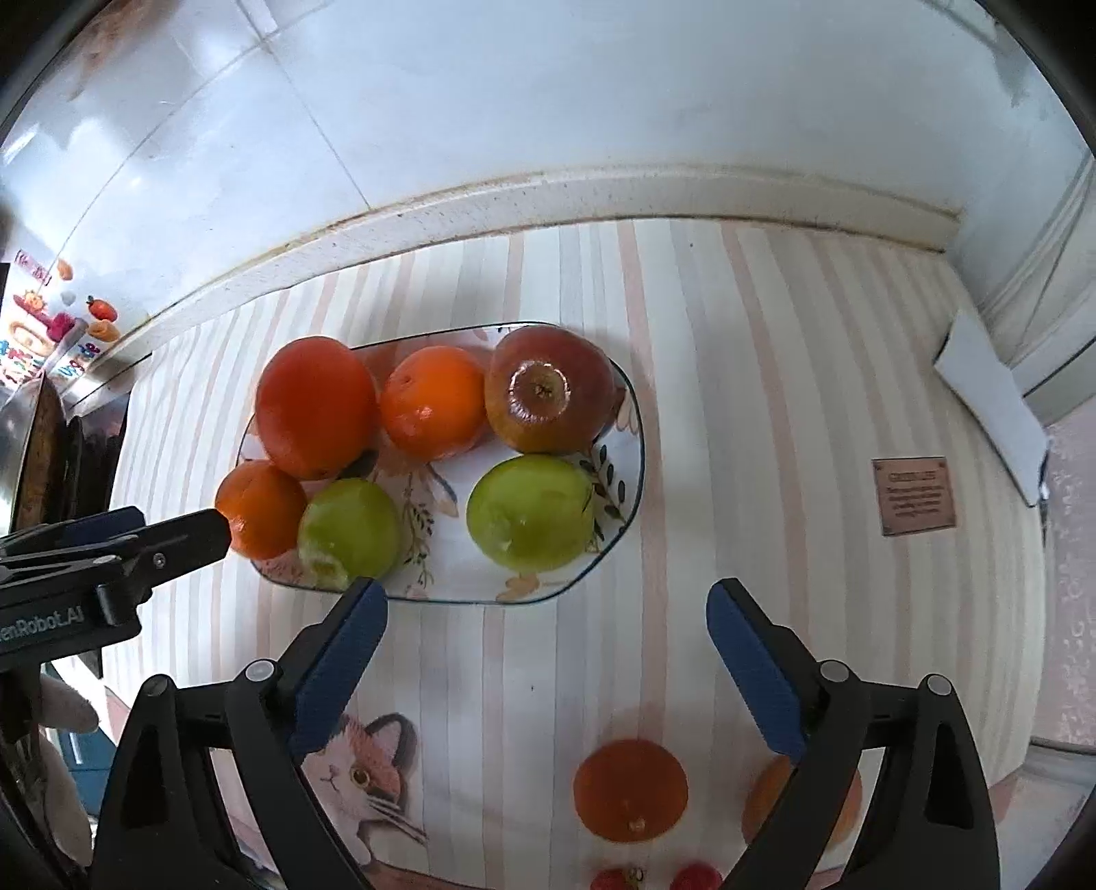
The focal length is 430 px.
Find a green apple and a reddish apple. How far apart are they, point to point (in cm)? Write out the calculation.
Green apple: pixel (531, 511), depth: about 17.6 cm
Reddish apple: pixel (549, 387), depth: about 18.1 cm
Difference in the image plane: about 5.3 cm
Depth difference = 18.1 - 17.6 = 0.5 cm
Straight-line distance = sqrt(difference in the image plane^2 + depth difference^2) = sqrt(5.3^2 + 0.5^2) = 5.3 cm
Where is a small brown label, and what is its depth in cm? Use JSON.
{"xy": [903, 498], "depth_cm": 19.5}
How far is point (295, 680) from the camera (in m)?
0.067
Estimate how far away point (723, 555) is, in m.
0.210
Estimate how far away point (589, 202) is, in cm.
28.1
